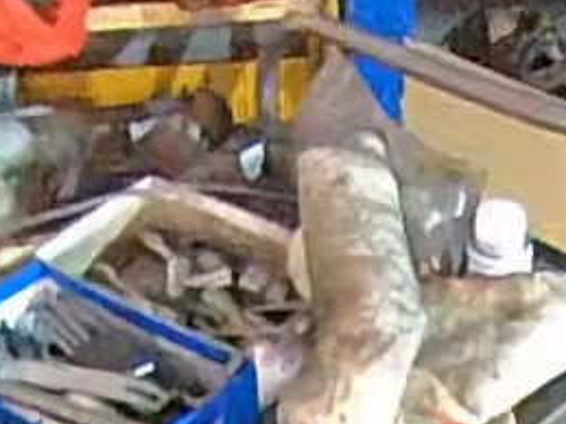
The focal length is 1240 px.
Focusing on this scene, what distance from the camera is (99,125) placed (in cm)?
204.1

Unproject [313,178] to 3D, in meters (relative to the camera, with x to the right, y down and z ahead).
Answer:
(0.023, -0.025, 0.926)

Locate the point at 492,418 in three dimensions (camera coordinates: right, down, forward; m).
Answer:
(0.137, 0.135, 0.818)

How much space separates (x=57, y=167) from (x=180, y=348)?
4.026 ft

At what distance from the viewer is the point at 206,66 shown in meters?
2.043

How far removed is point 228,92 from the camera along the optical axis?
211.5 cm

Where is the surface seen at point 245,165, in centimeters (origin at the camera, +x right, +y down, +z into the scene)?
(-3.5, -4.4, 117.2)

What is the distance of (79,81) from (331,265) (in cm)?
127.5

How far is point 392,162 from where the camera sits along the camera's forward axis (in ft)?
3.139

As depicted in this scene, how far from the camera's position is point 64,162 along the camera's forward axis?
80.82 inches

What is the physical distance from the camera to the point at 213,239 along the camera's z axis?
1010 mm

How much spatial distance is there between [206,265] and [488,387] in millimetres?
255

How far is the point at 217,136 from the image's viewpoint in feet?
7.195

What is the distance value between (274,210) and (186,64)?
3.431 feet

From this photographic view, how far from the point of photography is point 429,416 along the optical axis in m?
0.803

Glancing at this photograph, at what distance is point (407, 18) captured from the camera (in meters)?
2.116

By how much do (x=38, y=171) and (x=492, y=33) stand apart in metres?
0.804

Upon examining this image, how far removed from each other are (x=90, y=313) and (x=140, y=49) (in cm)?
109.4
